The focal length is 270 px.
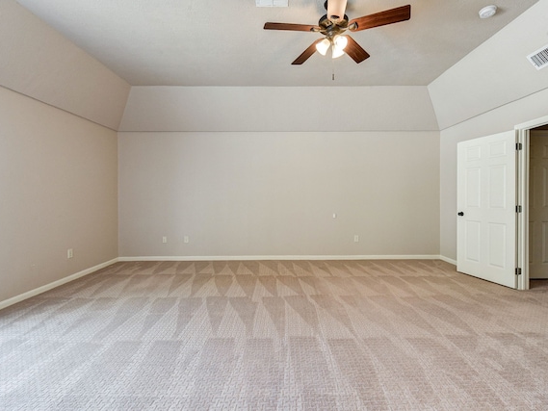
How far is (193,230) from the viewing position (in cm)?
595

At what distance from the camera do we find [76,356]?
2.40m

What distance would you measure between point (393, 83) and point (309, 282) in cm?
396

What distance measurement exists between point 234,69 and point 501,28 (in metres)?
3.67

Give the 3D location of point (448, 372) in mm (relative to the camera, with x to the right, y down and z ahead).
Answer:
(1360, 1296, 2042)

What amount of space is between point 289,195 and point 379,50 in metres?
3.14

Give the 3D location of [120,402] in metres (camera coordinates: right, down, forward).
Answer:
(-1.01, 1.31, 1.84)

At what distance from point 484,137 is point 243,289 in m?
4.45

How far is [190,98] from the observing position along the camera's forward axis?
5.36 meters

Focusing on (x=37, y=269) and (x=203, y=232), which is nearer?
(x=37, y=269)

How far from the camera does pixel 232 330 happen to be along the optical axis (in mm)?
2784

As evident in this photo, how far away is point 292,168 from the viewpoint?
5.91 m

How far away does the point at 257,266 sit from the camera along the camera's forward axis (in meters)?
5.33

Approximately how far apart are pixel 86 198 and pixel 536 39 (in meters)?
6.93

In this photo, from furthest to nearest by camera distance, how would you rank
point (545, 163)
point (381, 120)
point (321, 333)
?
point (381, 120) → point (545, 163) → point (321, 333)

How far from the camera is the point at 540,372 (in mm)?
1987

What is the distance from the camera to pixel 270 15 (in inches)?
124

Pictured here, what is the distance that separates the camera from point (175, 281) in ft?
14.7

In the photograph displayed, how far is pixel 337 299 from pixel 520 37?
3.89m

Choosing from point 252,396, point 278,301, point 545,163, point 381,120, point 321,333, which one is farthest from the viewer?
point 381,120

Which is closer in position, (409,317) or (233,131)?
(409,317)

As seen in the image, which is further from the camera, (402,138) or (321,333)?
(402,138)

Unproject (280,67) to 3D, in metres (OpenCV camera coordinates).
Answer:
(0.12, -2.23, 4.37)
